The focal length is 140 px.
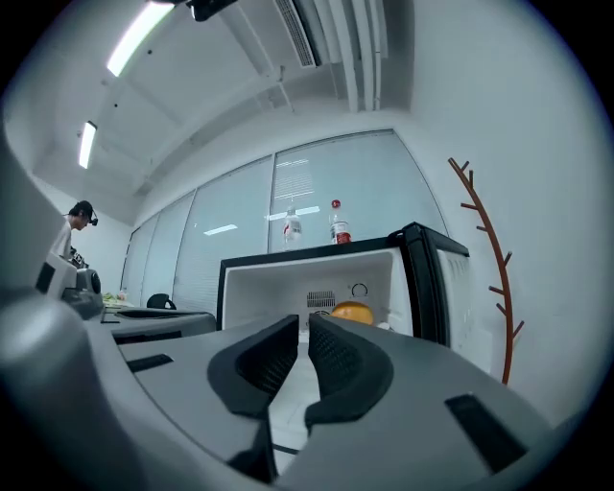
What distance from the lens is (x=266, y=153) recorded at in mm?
1219

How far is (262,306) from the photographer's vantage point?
1.344ft

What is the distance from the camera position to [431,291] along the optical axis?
15.6 cm

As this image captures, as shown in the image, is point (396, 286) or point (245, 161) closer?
point (396, 286)

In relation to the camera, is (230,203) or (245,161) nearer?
(230,203)

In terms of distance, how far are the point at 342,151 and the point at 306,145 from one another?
0.332m

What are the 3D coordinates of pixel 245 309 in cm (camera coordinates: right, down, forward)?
(-15.9, 17.3, 34.2)

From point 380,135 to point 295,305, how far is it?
1343 mm

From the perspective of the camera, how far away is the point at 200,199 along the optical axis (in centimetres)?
135.9

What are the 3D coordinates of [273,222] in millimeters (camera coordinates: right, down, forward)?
(-216, -140, 953)

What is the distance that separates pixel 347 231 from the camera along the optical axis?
43.5 cm

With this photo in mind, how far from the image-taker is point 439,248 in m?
0.190

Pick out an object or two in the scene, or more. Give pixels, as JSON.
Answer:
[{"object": "person", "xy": [77, 225]}]

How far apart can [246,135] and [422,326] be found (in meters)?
2.198

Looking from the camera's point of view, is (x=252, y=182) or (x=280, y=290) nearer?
(x=280, y=290)

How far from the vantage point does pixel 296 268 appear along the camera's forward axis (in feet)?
0.990

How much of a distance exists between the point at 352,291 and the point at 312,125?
151.8cm

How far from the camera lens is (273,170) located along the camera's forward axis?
3.690 ft
